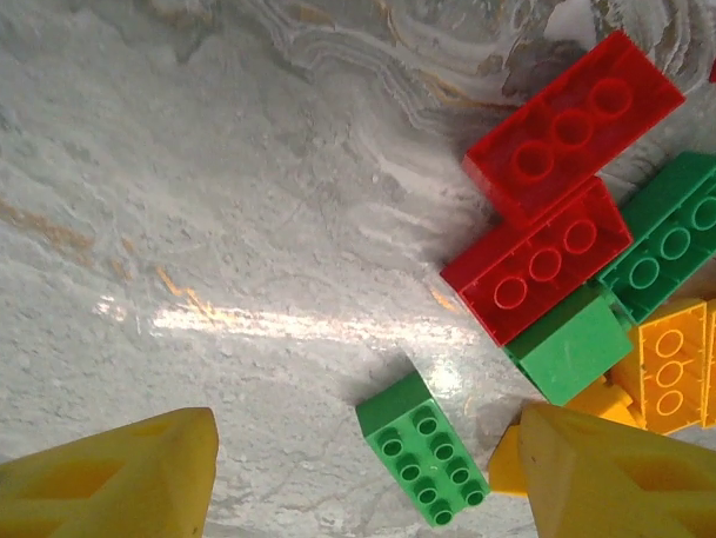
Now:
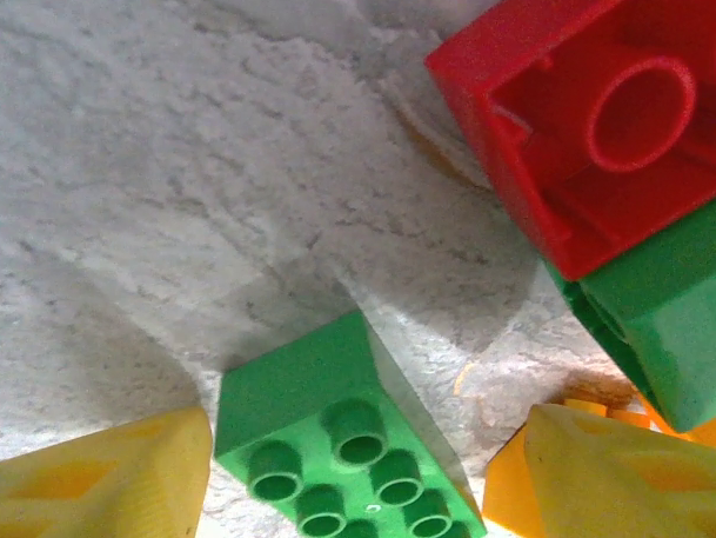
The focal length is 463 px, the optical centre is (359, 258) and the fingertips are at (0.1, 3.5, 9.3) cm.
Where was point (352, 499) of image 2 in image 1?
[422, 462]
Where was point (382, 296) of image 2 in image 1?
[427, 364]
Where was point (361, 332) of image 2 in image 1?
[418, 380]
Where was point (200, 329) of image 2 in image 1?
[348, 384]
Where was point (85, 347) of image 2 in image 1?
[299, 396]
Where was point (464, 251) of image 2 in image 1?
[461, 341]
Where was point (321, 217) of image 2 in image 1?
[401, 331]
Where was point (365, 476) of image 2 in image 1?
[428, 445]
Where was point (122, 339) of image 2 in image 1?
[315, 391]
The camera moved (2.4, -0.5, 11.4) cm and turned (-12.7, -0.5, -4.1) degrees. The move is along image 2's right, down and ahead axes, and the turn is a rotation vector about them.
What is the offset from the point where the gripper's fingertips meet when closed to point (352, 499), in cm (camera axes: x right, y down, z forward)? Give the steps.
In image 1: (422, 462)
Lens distortion: small
With the camera's turn undone = (422, 462) rotated by (12.7, 0.5, 4.1) degrees = (411, 353)
Parallax in y = 353 - 499 = -146 px
Pixels from centre = 353 - 258 = 95 px
Depth = (focal length * move down - pixels from centre * move ahead) / parallax = (463 * (-0.5) - 95 * 11.4) / (-146) = (-231.5 - 1083) / (-146) = -1314.5 / (-146) = 9.0 cm
Right of the camera = (x - centre x) * depth / focal length = (352 - 359) * 9.0 / 463 = -0.1 cm
Down from the camera = (y - centre y) * depth / focal length = (499 - 258) * 9.0 / 463 = 4.7 cm
From the fingertips = (right, down, depth) - fingertips = (-0.1, 4.7, 9.0) - (0.1, 3.5, 9.3) = (-0.2, 1.2, -0.3) cm
Between the fingers? yes
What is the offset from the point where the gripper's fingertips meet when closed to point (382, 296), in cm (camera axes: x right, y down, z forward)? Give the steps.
In image 1: (427, 364)
Lens distortion: small
With the camera's turn undone = (427, 364) rotated by (12.7, 0.5, 4.1) degrees = (425, 264)
Parallax in x = 425 - 382 = 43 px
Pixels from centre = 425 - 359 = 66 px
Depth = (focal length * move right - pixels from centre * move ahead) / parallax = (463 * 2.4 - 66 * 11.4) / 43 = (1111.2 - 752.4) / 43 = 358.8 / 43 = 8.3 cm
Right of the camera = (x - centre x) * depth / focal length = (382 - 359) * 8.3 / 463 = 0.4 cm
Down from the camera = (y - centre y) * depth / focal length = (296 - 258) * 8.3 / 463 = 0.7 cm
From the fingertips = (right, down, depth) - fingertips = (0.4, 0.7, 8.3) - (0.1, 3.5, 9.3) = (0.3, -2.8, -1.0) cm
Between the fingers? no
